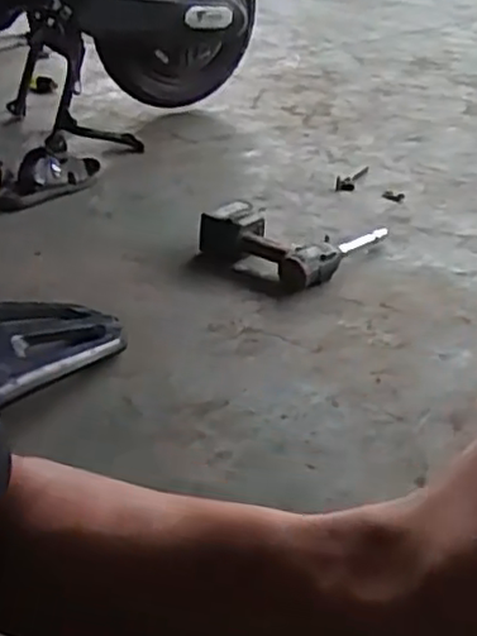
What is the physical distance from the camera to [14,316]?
111.2 cm

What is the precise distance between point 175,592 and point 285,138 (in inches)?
69.28

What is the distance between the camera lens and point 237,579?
22.4 cm

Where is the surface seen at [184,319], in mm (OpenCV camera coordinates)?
(-87, 3, 1182)

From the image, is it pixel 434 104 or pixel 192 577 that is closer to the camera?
pixel 192 577

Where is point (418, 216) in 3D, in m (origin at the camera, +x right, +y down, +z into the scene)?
(0.354, -0.198, 1.528)

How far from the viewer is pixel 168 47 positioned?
1828 mm

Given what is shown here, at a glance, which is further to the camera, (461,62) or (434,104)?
(461,62)

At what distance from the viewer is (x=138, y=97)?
2.018 meters

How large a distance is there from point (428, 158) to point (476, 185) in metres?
0.159

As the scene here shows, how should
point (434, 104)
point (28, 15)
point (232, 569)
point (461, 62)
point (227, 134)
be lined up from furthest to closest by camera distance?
point (461, 62) → point (434, 104) → point (227, 134) → point (28, 15) → point (232, 569)

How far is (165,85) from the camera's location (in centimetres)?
197.2

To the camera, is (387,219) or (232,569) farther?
(387,219)

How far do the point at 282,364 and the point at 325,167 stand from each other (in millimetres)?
801

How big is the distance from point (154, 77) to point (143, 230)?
62.8cm

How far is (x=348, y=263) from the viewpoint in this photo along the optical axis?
1.331m

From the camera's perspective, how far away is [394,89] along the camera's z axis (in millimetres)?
2293

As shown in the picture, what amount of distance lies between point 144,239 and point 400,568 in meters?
1.297

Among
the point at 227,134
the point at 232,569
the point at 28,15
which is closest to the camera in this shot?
the point at 232,569

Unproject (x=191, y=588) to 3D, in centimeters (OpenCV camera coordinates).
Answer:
(-1.5, 9.0, 24.0)

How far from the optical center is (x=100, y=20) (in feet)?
5.511

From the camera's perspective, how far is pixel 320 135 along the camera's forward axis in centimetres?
193.6

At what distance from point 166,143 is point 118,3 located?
15.08 inches
